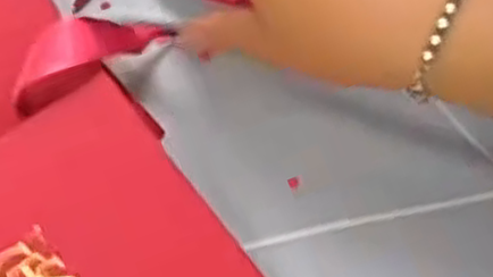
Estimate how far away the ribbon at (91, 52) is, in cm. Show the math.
Edges: (16, 111), (172, 27)
Real size ≈ 7.4 cm
Size in pixels = √((172 − 16)² + (111 − 27)²) = 177 px
Focal length ≈ 810 px
Depth = focal length × real size ÷ size in pixels = 810 × 7.4 ÷ 177 = 33.9 cm
